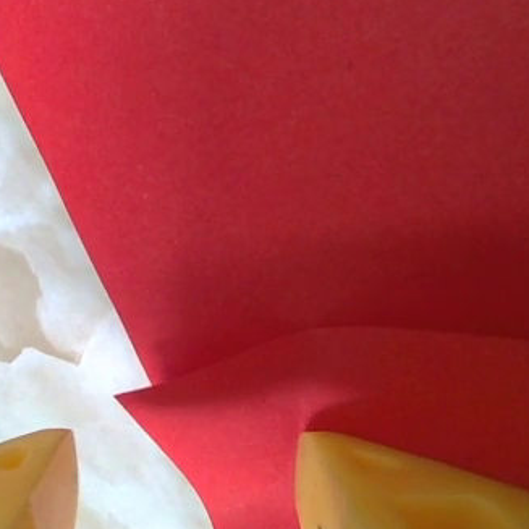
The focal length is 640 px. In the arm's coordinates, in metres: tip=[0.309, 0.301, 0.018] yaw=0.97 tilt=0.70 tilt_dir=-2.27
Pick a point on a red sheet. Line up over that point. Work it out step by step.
Red sheet: pixel (340, 75)
Where the gripper would land: (217, 437)
Offset right in the picture ≈ 0.016 m
Offset up in the picture ≈ 0.057 m
Picture right, in the arm's axes = (cos(yaw), sin(yaw)) = (cos(0.97), sin(0.97)) = (0.565, 0.825)
Picture up, in the arm's axes = (-sin(yaw), cos(yaw)) = (-0.825, 0.565)
Move = offset right · picture right + offset up · picture up = 0.016 · (0.565, 0.825) + 0.057 · (-0.825, 0.565) = (-0.038, 0.045) m
Goal = tip + move = (0.309, 0.301) + (-0.038, 0.045) = (0.271, 0.346) m
Length of the move = √((-0.038)² + 0.045²) = 0.059 m
Already lined up (within 0.02 m)? 0.059 ≥ 0.02, so no
